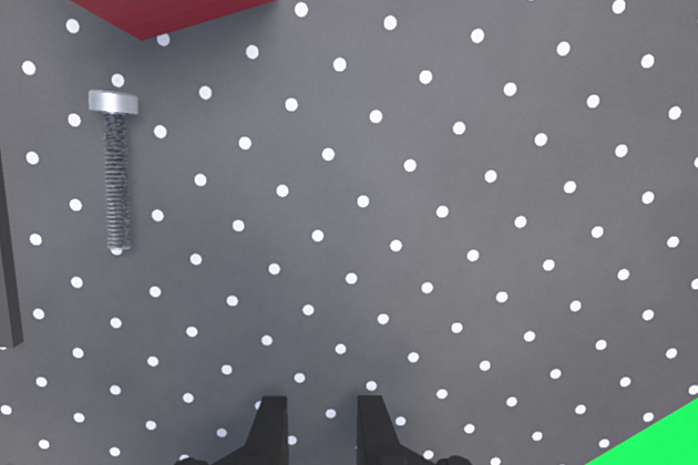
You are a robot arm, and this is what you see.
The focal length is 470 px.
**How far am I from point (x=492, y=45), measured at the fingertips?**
Looks like 4.6 in.

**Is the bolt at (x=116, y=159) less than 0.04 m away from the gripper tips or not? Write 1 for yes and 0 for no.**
0

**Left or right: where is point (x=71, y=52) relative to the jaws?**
Left.

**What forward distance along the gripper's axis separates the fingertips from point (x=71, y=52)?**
About 0.6 in.

